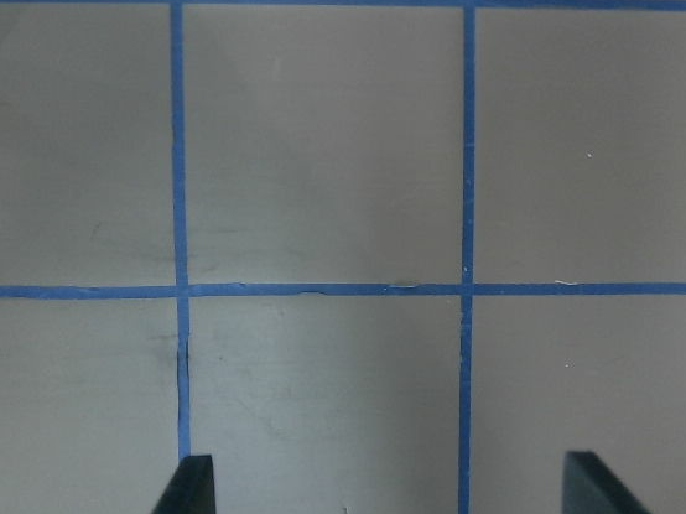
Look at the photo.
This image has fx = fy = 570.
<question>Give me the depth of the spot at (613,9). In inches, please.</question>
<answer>Around 18.8 inches.</answer>
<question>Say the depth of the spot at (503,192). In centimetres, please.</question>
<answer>I'd estimate 48.5 centimetres.</answer>
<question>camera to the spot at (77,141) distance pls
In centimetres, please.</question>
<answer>47.1 centimetres.</answer>
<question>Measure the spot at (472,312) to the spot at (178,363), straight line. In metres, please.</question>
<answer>~0.254 metres</answer>
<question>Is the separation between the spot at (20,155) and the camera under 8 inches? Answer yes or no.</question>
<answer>no</answer>
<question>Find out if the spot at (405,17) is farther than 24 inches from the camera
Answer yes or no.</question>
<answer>no</answer>
